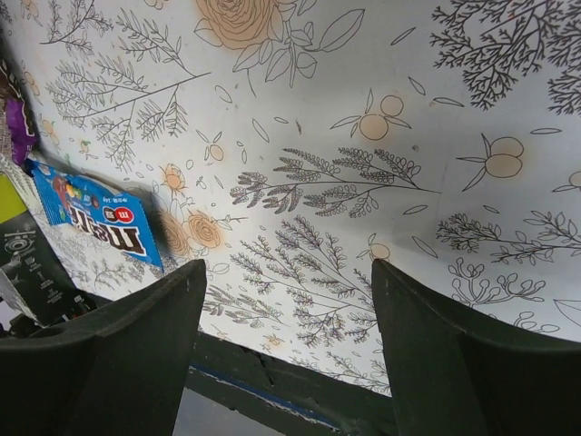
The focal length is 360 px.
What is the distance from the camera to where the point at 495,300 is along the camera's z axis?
151 mm

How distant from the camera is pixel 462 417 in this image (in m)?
0.071

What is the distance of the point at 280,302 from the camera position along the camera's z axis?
233mm

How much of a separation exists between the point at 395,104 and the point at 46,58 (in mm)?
227

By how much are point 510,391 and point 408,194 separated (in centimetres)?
9.9

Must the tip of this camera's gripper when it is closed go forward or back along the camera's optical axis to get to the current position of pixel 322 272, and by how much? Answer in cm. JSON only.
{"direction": "forward", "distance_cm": 4.8}

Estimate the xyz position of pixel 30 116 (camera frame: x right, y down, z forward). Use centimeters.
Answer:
(-20.5, -8.3, 27.7)

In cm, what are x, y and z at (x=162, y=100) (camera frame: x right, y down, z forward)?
(-7.0, -6.6, 19.2)

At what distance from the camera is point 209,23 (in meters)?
0.152

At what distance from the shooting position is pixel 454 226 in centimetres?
14.3

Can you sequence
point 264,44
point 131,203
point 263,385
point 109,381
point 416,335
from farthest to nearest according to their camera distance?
point 263,385 → point 131,203 → point 264,44 → point 416,335 → point 109,381

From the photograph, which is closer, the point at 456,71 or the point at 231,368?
the point at 456,71

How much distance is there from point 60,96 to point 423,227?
249 mm

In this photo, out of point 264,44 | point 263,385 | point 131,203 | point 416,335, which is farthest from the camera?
point 263,385

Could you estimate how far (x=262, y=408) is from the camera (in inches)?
13.37

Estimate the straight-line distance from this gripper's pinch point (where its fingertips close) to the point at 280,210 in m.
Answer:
0.048

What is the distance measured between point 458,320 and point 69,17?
0.788ft

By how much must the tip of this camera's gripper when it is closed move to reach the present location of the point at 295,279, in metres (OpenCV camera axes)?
(0.004, 0.015, 0.064)

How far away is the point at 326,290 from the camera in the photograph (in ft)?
0.668

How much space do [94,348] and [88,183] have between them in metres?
0.230

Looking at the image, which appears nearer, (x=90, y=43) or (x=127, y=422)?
(x=127, y=422)

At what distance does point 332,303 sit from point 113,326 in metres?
0.145

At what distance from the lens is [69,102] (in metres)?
0.239

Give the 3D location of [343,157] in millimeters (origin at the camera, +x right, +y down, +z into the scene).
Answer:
(23, -28, 153)

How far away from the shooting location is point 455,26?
0.108 m

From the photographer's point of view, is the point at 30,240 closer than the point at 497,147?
No

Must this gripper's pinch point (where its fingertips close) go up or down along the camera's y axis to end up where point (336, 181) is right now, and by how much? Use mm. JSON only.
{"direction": "up", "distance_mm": 37}
